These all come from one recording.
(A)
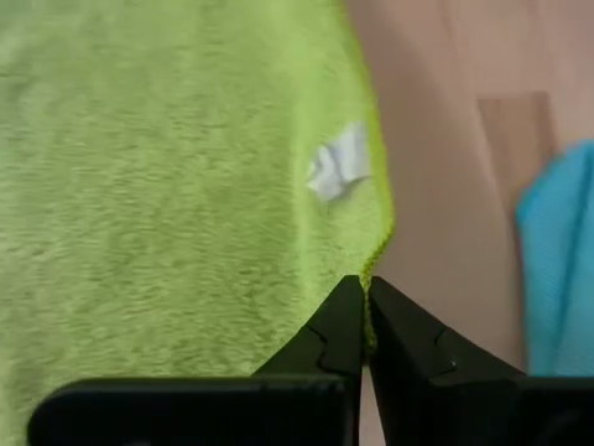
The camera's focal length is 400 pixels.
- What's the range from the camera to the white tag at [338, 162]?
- about 14.3 centimeters
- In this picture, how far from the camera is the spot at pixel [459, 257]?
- about 14.7 centimeters
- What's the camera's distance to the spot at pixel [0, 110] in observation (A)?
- about 14.7 centimeters
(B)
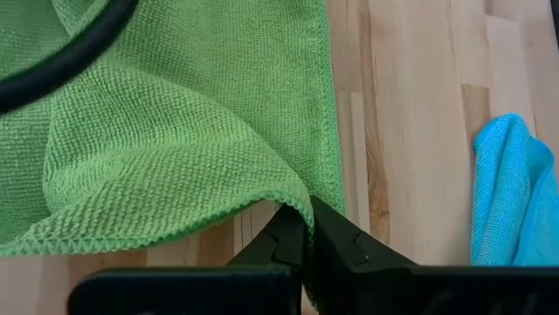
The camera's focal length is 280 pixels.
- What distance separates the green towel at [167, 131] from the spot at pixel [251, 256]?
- about 7.7 centimeters
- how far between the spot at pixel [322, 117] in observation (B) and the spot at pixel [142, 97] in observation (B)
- about 9.3 centimeters
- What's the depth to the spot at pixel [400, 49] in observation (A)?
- about 16.1 centimeters
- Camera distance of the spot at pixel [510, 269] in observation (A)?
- about 14.6 centimeters
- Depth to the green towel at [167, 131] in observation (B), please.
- about 11.8 centimeters
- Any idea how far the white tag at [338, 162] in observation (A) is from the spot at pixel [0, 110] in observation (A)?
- about 11.8 centimeters
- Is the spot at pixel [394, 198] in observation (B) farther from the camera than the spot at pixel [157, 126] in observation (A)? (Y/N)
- Y
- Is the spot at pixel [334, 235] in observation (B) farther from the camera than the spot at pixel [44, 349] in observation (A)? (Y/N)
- N
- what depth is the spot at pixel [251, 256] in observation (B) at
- about 6.1 centimeters
